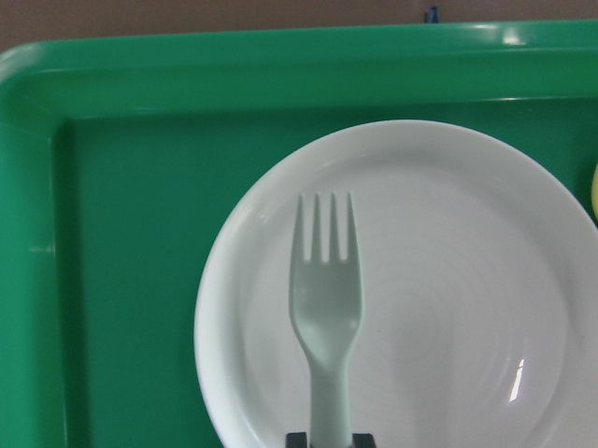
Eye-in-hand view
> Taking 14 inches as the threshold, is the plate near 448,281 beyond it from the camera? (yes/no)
no
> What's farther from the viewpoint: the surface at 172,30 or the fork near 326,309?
surface at 172,30
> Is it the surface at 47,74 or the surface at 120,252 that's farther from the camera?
surface at 120,252
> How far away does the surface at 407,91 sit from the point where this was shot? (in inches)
7.9
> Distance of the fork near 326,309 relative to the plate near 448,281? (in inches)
2.4
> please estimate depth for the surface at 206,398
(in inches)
7.5
